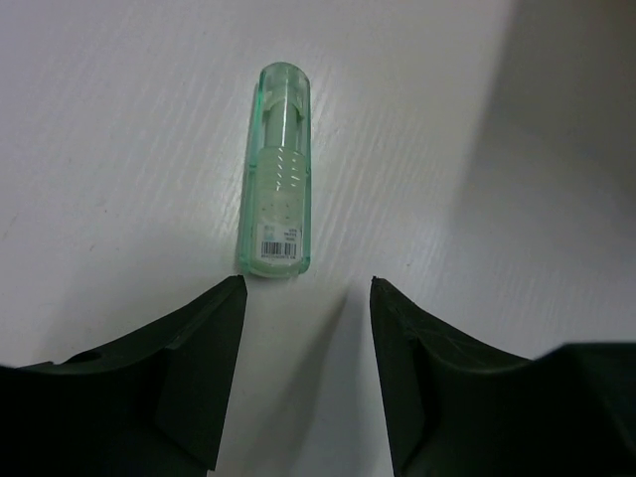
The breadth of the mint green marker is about 2.6 centimeters.
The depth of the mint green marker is 15.3 centimeters.
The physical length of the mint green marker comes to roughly 8.8 centimeters.
